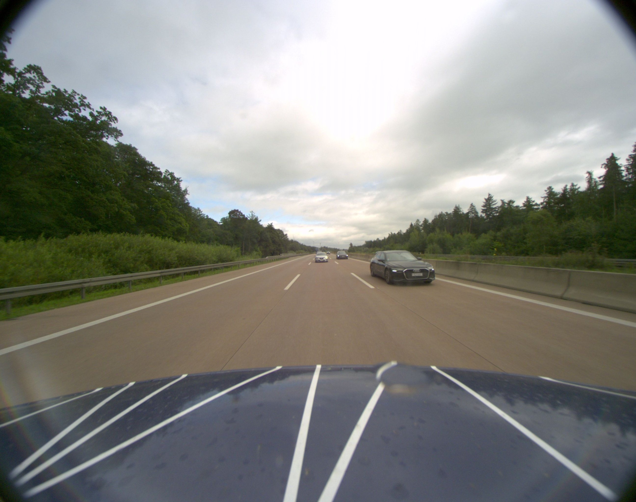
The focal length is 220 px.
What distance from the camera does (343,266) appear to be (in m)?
22.7

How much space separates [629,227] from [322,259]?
41.5m

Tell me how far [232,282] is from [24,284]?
761 cm

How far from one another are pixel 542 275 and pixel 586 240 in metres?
44.4

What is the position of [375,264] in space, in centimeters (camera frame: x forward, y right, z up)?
(1301, 329, -67)

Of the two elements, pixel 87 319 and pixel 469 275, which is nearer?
pixel 87 319

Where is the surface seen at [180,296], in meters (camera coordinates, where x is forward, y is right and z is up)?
(9.03, -5.62, -1.75)

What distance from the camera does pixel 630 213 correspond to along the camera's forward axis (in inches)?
1294

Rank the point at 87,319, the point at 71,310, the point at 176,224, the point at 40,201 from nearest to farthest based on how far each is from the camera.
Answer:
the point at 87,319 → the point at 71,310 → the point at 40,201 → the point at 176,224

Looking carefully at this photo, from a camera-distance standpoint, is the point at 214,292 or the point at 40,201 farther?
the point at 40,201

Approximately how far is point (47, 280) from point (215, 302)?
8425 mm

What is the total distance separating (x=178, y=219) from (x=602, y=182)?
9807cm

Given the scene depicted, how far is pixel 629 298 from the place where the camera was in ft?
16.0

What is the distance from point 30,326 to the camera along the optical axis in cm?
569

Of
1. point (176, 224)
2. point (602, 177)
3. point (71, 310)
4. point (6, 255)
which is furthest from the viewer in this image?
point (602, 177)

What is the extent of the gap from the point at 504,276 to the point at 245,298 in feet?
31.4

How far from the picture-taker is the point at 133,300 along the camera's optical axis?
8614mm

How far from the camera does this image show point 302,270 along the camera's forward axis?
19010mm

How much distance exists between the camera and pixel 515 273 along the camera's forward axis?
25.5 feet

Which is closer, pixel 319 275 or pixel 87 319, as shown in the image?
pixel 87 319

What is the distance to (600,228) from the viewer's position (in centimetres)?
3423

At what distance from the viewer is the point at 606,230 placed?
108 ft

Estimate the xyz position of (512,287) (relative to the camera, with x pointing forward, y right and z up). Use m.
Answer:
(7.76, 6.73, -1.17)
